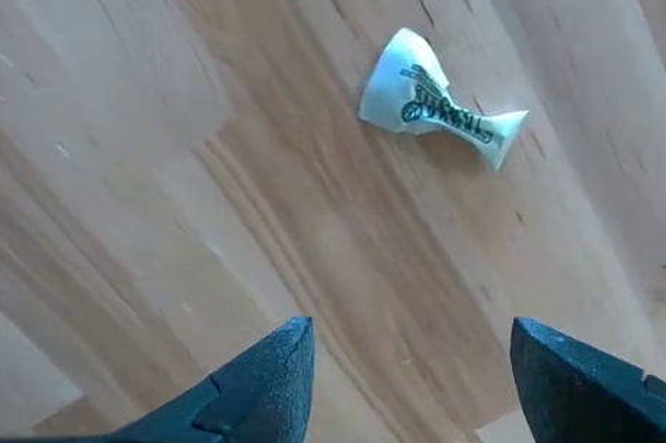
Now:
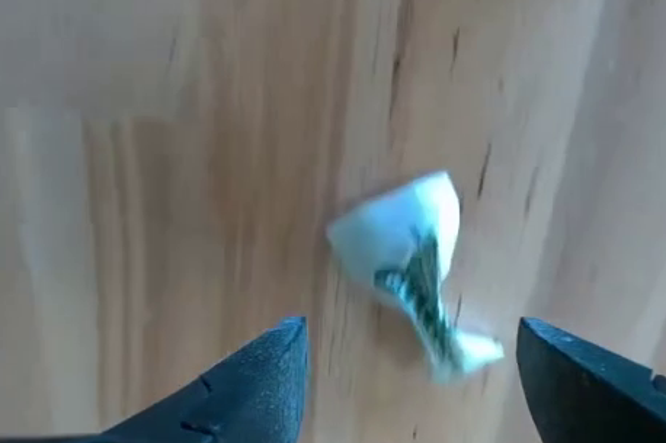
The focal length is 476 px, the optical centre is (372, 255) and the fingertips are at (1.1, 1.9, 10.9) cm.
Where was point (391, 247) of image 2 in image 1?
[399, 92]
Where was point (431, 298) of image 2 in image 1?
[445, 103]
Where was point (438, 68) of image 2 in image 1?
out of view
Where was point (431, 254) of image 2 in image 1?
[423, 76]
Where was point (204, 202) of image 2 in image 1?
[281, 151]
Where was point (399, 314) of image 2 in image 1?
[435, 130]
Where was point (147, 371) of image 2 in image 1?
[320, 284]
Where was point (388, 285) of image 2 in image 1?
[413, 115]
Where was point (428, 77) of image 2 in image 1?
out of view
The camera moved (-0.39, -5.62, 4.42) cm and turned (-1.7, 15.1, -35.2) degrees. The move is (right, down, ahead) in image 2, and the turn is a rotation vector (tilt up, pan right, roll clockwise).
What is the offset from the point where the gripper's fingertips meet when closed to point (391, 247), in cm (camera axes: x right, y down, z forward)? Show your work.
Match in image 1: (399, 92)
Lens distortion: small
With the camera's turn undone = (399, 92) rotated by (1.7, -15.1, 35.2) degrees = (375, 86)
Parallax in y = 86 - 247 = -161 px
Pixels from centre = 86 - 255 = -169 px
Depth = (focal length × move down - pixels from centre × move ahead) / parallax = (476 × (-5.62) - (-169) × 4.42) / (-161) = (-2675.12 - (-746.98)) / (-161) = -1928.14 / (-161) = 12.0 cm
Right of the camera = (x - centre x) × depth / focal length = (391 - 372) × 12.0 / 476 = 0.5 cm
Down from the camera = (y - centre y) × depth / focal length = (247 - 255) × 12.0 / 476 = -0.2 cm
From the fingertips = (right, down, depth) - fingertips = (0.5, -0.2, 12.0) - (1.1, 1.9, 10.9) = (-0.6, -2.1, 1.1) cm
Would the fingertips close on that exact spot? no
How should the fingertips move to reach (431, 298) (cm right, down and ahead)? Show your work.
Match in image 1: (445, 103)
Lens distortion: small
With the camera's turn undone = (445, 103) rotated by (1.7, -15.1, 35.2) degrees = (404, 125)
Parallax in y = 125 - 298 = -173 px
Pixels from centre = 125 - 255 = -130 px
Depth = (focal length × move down - pixels from centre × move ahead) / parallax = (476 × (-5.62) - (-130) × 4.42) / (-173) = (-2675.12 - (-574.6)) / (-173) = -2100.52 / (-173) = 12.1 cm
Right of the camera = (x - centre x) × depth / focal length = (431 - 372) × 12.1 / 476 = 1.5 cm
Down from the camera = (y - centre y) × depth / focal length = (298 - 255) × 12.1 / 476 = 1.1 cm
From the fingertips = (right, down, depth) - fingertips = (1.5, 1.1, 12.1) - (1.1, 1.9, 10.9) = (0.4, -0.8, 1.2) cm
Would the fingertips close on that exact spot? maybe
